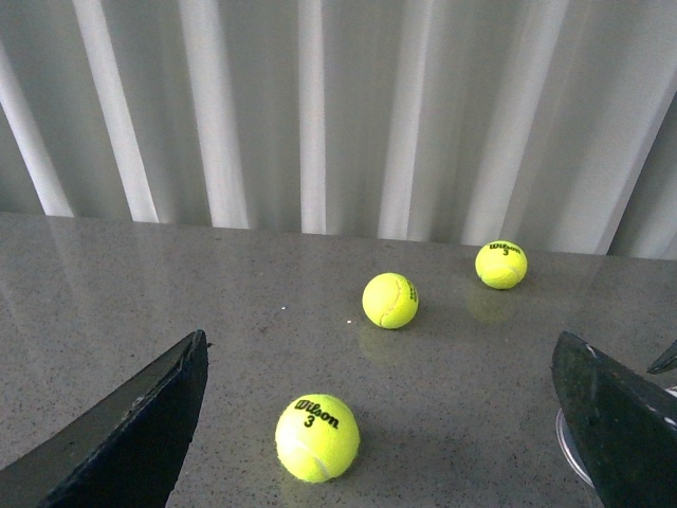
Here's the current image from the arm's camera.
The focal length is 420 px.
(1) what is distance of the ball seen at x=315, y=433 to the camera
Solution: 324 millimeters
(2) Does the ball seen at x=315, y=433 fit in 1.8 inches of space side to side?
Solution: no
